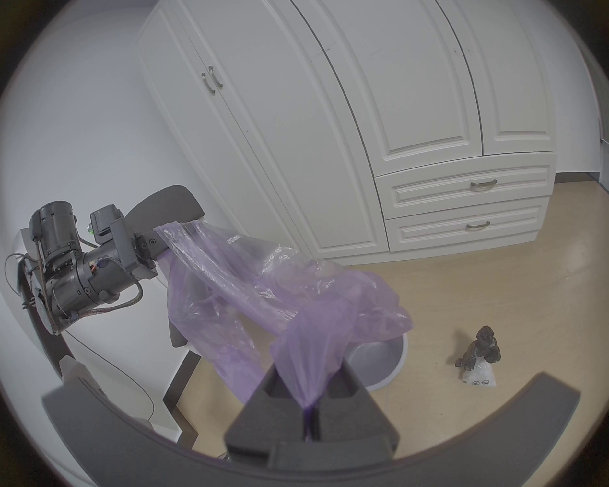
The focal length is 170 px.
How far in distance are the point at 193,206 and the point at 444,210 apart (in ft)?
3.37

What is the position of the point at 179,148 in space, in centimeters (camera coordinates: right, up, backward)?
(-66.8, 50.7, -69.3)

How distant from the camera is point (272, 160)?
61.7cm

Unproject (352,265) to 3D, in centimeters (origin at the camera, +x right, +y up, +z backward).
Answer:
(25.6, -11.9, -87.5)

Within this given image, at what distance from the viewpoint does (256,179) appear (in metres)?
0.70

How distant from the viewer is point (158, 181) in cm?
65.5

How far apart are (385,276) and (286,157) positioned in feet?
2.20

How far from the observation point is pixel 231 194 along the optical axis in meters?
0.80

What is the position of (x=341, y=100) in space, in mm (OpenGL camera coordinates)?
(110, 436, -411)

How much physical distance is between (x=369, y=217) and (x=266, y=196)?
1.509 ft

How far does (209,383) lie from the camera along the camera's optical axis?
63.2 cm

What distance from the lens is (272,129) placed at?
1.747 ft

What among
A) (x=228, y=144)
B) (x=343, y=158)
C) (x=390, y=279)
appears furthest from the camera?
(x=390, y=279)

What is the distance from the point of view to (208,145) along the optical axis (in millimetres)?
642

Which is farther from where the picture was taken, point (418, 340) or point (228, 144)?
point (228, 144)

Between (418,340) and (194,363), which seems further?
(194,363)

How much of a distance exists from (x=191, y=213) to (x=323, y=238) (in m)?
0.62

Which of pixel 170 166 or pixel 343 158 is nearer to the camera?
pixel 343 158

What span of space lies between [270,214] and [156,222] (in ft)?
1.65

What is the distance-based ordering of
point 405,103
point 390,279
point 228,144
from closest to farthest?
point 405,103, point 228,144, point 390,279

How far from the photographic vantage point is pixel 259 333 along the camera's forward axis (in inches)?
30.96

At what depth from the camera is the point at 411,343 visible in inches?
18.18

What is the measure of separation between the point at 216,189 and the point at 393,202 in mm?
841
